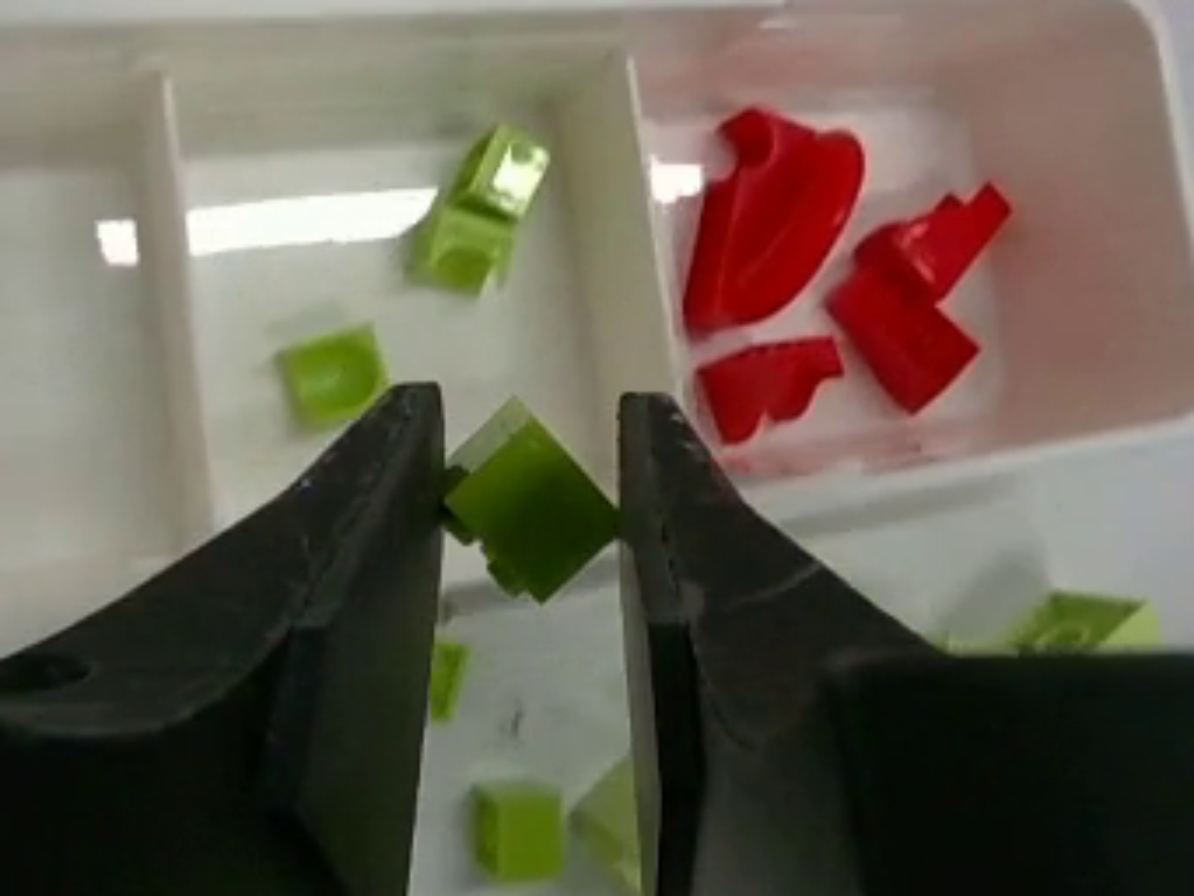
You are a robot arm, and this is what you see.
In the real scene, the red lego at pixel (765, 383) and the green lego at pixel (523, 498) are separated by 14.6 centimetres, point to point.
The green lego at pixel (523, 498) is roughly 1.8 centimetres across.
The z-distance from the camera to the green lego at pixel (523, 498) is 14.6 centimetres.
